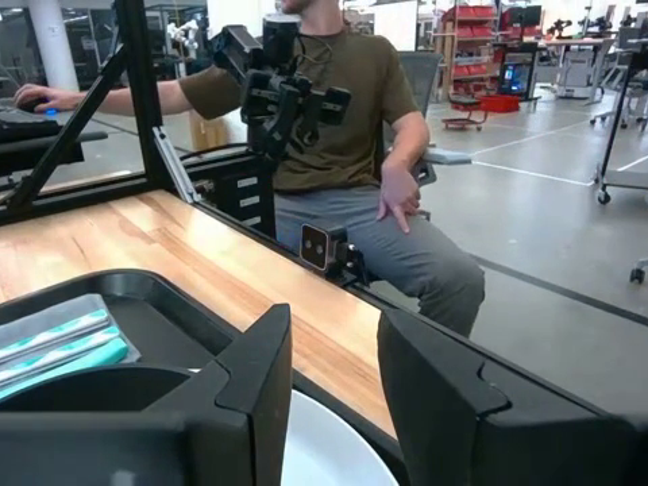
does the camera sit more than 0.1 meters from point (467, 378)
No
